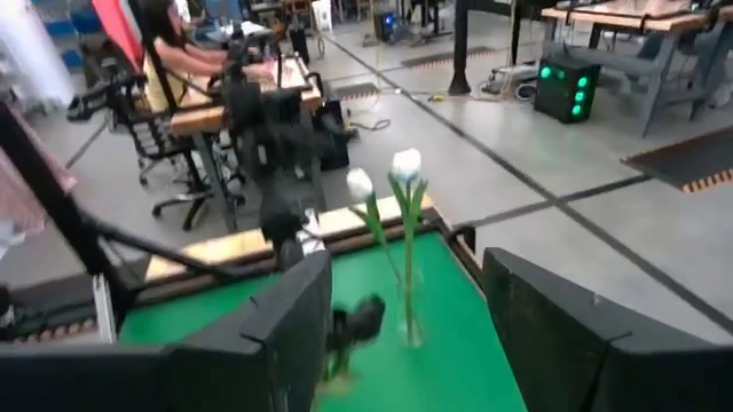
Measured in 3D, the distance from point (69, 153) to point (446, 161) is 3.86 metres.
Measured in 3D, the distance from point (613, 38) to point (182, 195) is 3.74 metres.
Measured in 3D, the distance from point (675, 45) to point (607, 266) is 1.95 metres.
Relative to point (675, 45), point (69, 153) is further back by 1.19 metres.
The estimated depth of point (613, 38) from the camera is 3.14 metres.
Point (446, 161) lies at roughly 3.01 metres from the camera.
